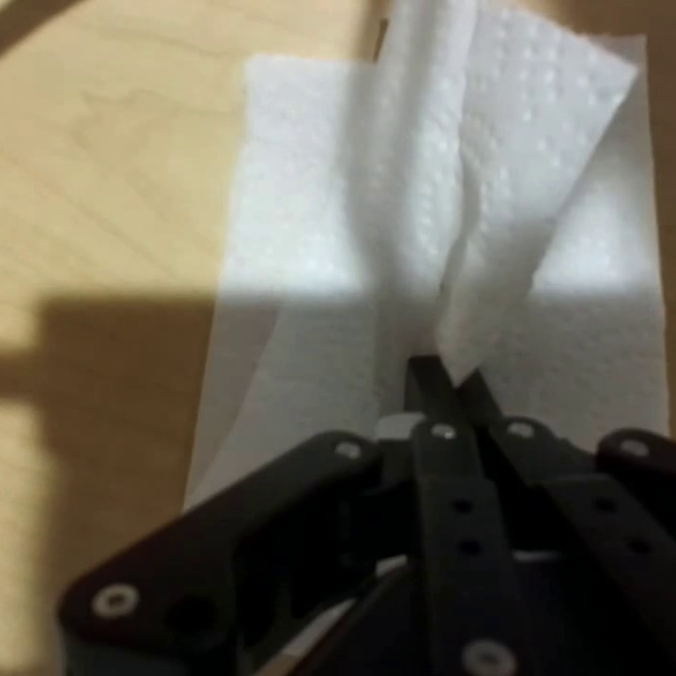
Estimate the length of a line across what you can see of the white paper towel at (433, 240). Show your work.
Actual size ≈ 10.8 cm
Edges: (227, 256), (654, 224)
Size in pixels = √((654 − 227)² + (256 − 224)²) = 428 px
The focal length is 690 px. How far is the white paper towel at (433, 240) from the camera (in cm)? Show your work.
Depth = focal length × actual size / size in pixels = 690 × 10.8 / 428 = 17.4 cm
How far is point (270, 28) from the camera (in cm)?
17.3
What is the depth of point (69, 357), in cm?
18.0
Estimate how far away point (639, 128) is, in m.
0.17
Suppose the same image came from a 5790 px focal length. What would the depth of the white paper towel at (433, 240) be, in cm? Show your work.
Depth = focal length × actual size / size in pixels = 5790 × 10.8 / 428 = 146.1 cm
